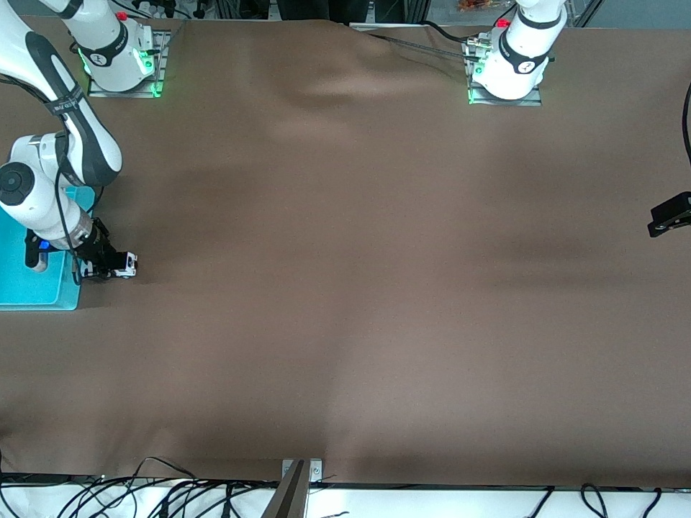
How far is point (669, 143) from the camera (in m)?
1.206
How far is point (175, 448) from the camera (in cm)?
97.2
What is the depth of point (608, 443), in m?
0.979
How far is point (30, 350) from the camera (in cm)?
103.7
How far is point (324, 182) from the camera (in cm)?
116.7
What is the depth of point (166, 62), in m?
1.284
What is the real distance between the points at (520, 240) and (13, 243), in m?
1.204
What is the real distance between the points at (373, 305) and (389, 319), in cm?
4.8
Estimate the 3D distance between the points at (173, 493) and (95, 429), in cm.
21.6
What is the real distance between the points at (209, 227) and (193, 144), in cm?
23.8
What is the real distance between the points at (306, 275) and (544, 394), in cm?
57.7
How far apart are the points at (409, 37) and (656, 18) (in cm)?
185.8
